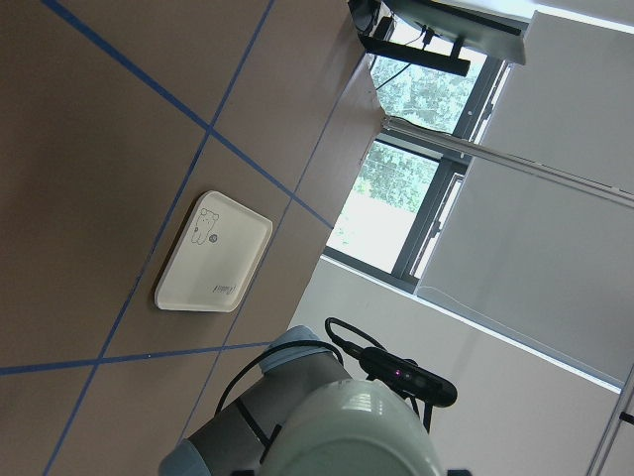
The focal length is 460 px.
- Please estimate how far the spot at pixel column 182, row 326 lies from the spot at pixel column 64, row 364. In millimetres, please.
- 260 mm
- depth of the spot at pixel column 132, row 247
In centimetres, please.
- 67.2 cm
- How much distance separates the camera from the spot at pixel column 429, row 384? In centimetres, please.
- 41.3 cm
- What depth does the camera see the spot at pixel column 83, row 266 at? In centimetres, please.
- 60.3 cm
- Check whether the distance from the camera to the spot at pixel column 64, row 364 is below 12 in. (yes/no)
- no
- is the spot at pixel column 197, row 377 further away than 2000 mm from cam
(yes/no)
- no
